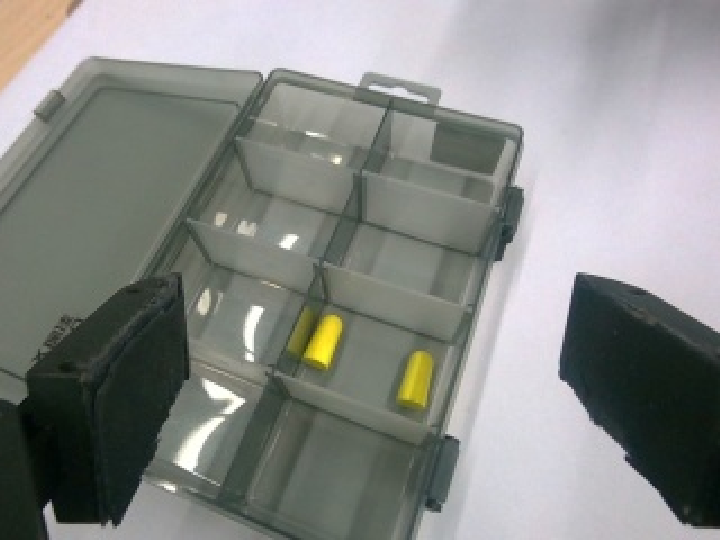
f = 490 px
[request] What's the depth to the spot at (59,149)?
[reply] 27 centimeters
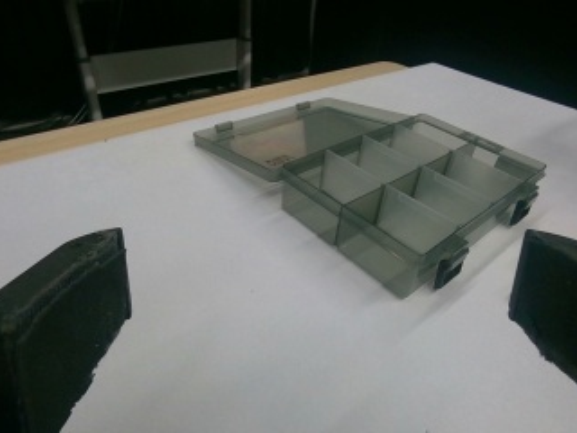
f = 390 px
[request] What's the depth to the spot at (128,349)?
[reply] 22 centimeters
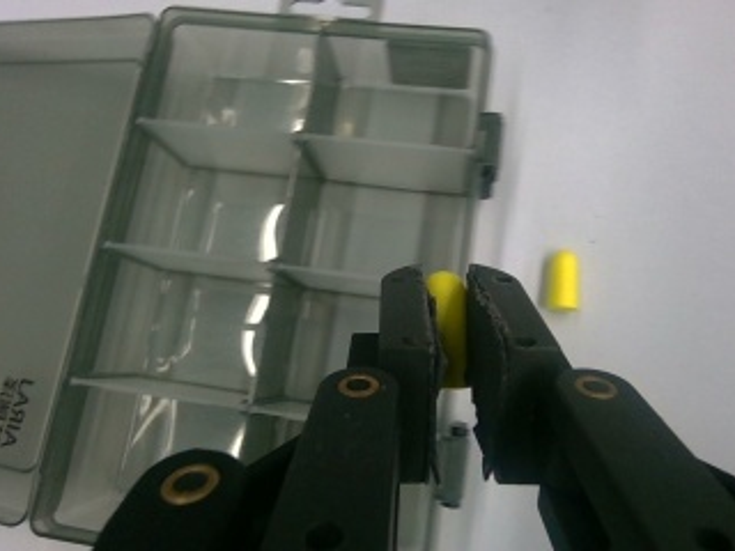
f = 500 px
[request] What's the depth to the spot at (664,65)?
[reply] 21 centimeters
